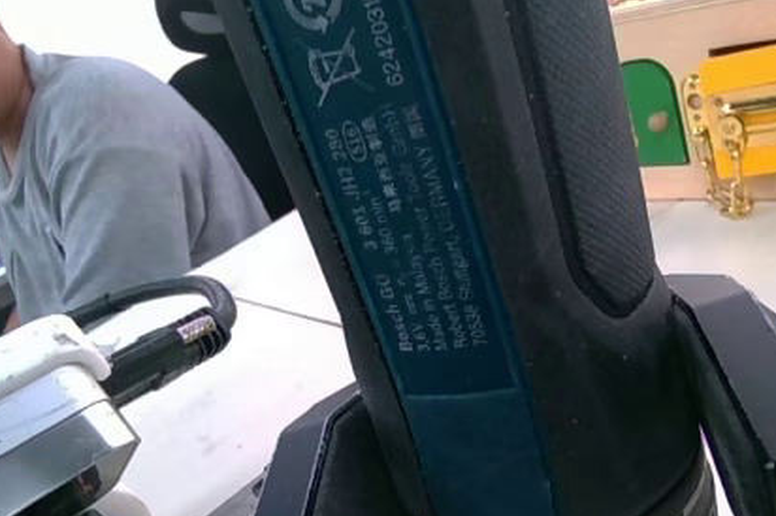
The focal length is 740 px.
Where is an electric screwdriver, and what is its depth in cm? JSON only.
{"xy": [417, 21], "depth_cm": 5.8}
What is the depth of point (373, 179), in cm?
6.3
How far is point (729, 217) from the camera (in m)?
0.417
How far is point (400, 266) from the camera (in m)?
0.065
